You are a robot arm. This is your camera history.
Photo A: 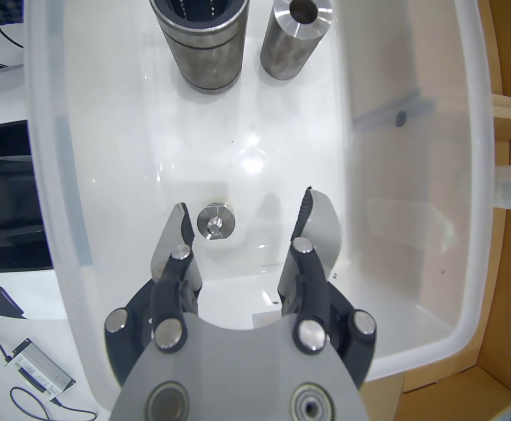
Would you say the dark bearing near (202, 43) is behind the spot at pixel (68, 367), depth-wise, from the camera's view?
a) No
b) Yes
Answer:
a) No
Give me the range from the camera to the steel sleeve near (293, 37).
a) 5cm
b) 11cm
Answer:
b) 11cm
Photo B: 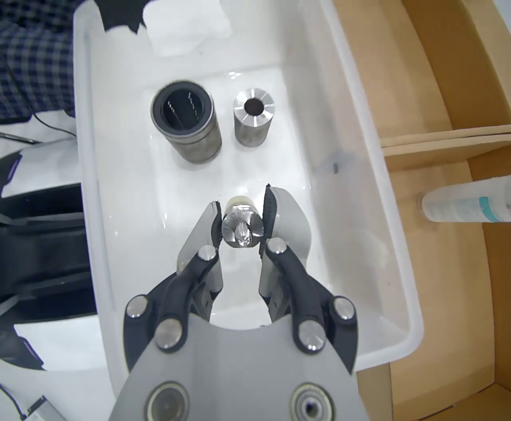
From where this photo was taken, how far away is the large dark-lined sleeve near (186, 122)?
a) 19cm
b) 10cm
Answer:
a) 19cm
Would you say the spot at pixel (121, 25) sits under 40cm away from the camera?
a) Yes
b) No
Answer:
a) Yes
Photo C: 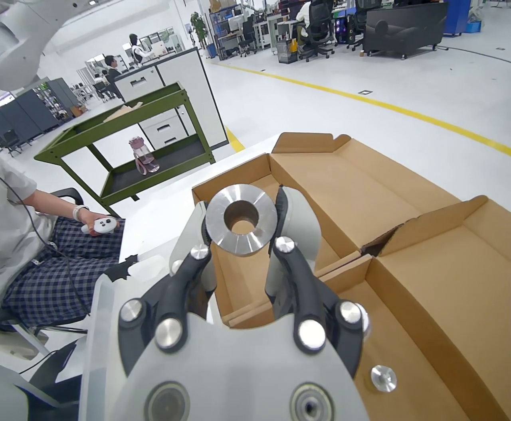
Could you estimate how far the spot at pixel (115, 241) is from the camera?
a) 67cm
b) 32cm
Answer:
a) 67cm
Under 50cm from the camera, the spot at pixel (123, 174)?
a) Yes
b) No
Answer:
b) No
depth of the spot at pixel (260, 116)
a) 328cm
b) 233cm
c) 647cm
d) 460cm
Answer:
b) 233cm
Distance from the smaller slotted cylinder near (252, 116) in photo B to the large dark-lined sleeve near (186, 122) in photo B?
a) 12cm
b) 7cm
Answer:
b) 7cm
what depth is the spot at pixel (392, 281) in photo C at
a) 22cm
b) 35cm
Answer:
a) 22cm
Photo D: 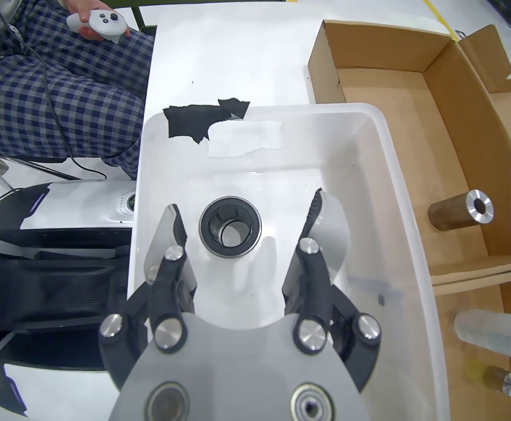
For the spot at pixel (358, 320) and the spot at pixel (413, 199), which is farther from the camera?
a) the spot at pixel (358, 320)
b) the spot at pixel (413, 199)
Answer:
b) the spot at pixel (413, 199)
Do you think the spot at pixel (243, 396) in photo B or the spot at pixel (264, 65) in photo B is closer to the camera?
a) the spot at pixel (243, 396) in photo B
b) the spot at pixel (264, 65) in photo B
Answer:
a) the spot at pixel (243, 396) in photo B
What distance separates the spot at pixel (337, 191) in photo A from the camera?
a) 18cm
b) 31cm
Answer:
a) 18cm
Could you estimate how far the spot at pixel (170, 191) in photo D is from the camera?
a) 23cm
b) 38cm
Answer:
a) 23cm
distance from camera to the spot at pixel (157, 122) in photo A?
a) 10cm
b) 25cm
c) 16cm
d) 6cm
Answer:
c) 16cm
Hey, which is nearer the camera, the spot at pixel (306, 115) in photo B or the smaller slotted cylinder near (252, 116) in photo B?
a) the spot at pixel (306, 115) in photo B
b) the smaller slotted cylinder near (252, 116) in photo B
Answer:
b) the smaller slotted cylinder near (252, 116) in photo B
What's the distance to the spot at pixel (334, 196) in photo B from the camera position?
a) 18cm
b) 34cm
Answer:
a) 18cm
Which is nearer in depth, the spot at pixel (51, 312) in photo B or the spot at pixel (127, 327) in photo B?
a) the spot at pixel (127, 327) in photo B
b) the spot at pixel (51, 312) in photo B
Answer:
a) the spot at pixel (127, 327) in photo B
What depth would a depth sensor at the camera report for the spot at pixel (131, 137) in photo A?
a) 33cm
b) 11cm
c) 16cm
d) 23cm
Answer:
c) 16cm
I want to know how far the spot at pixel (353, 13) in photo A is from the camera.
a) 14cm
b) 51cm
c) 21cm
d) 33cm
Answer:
a) 14cm
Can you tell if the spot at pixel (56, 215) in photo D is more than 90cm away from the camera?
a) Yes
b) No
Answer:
b) No
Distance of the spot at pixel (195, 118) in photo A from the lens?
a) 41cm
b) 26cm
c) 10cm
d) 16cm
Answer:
d) 16cm
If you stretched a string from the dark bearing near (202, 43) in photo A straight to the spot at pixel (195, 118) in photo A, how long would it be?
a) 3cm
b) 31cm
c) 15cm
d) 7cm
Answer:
d) 7cm
